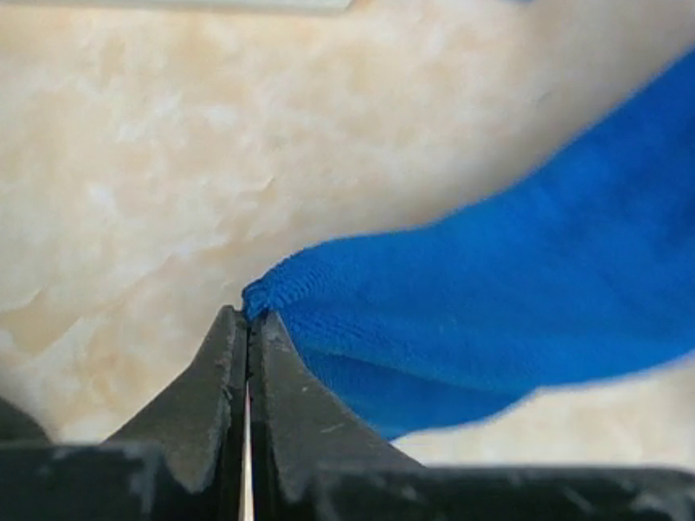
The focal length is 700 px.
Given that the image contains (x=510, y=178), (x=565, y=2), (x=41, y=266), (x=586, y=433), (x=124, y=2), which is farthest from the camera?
(x=565, y=2)

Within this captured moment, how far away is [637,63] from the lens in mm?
558

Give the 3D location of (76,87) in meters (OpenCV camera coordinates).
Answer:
(-0.156, -0.099, 0.381)

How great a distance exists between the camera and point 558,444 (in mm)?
427

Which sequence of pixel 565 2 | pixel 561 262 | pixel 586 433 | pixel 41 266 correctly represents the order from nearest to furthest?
1. pixel 561 262
2. pixel 41 266
3. pixel 586 433
4. pixel 565 2

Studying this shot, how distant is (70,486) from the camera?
0.032 m

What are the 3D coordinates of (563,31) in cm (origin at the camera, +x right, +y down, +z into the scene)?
(16.0, -17.2, 54.1)

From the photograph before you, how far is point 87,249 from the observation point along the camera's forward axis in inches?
14.01

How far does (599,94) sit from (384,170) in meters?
0.195

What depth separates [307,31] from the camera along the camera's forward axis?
0.454 metres

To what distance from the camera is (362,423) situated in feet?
0.293

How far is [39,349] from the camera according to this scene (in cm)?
33.1

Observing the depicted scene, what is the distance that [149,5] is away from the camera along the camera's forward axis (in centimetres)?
41.3

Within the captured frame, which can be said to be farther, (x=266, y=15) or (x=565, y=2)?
(x=565, y=2)

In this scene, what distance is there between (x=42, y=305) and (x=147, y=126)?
0.120m

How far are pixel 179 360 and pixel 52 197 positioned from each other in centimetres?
11.1

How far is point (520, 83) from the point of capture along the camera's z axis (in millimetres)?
507

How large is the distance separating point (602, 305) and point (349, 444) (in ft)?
0.843

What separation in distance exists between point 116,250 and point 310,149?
0.135 m

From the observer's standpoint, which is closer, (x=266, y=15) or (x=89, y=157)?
(x=89, y=157)

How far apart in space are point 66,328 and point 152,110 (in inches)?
5.41

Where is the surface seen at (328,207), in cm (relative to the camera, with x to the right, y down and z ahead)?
(-1.3, -3.2, 41.8)

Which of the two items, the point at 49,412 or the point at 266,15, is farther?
the point at 266,15
